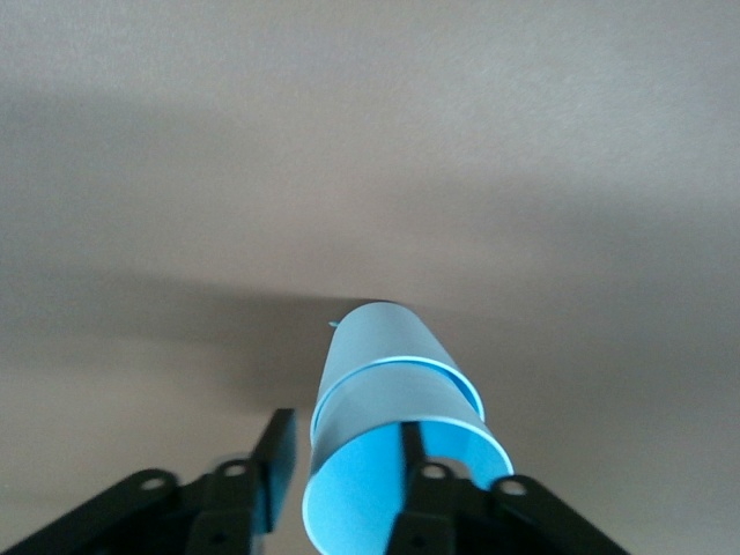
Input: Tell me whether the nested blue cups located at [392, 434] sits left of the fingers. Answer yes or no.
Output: No
